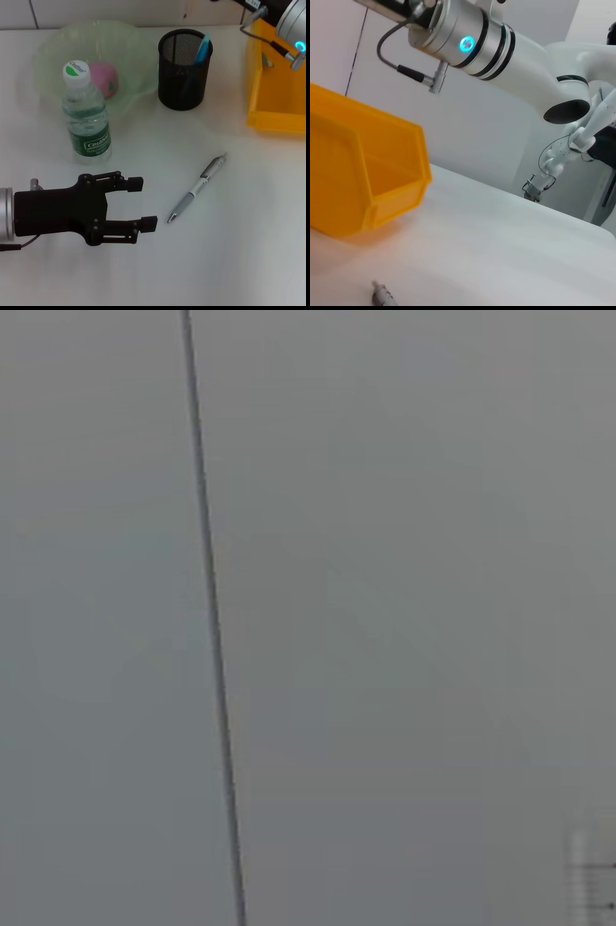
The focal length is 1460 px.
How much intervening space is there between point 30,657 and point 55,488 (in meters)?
0.07

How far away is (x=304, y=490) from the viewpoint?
0.48 meters

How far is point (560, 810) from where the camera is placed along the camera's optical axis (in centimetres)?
40.6

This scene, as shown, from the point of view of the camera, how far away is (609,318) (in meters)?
0.40

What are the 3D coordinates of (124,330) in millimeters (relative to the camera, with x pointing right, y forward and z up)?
(-68, 551, 107)

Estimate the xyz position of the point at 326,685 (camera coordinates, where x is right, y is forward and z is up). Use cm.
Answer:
(0.6, 47.2, -2.2)

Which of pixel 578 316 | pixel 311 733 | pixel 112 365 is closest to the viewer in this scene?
pixel 578 316

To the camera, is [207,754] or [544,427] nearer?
[544,427]

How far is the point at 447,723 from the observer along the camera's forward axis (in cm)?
43.5

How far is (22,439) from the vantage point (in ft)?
1.95

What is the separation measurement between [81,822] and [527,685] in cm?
21.3

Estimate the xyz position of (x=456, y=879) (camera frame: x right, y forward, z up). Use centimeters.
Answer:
(4.4, 43.0, -7.7)

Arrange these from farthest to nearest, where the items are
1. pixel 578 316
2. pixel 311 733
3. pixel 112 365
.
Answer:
pixel 112 365 → pixel 311 733 → pixel 578 316

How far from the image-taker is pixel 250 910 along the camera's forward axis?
491 mm

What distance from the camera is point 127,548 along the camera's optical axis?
54.6cm

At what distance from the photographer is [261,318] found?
500 mm

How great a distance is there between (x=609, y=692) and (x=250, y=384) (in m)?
0.18

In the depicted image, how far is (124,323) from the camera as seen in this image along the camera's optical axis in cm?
55.2

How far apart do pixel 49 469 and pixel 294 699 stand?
6.43 inches

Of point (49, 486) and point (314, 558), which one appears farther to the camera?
point (49, 486)

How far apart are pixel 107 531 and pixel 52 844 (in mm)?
124

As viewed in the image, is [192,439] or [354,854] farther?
[192,439]

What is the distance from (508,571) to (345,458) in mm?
76
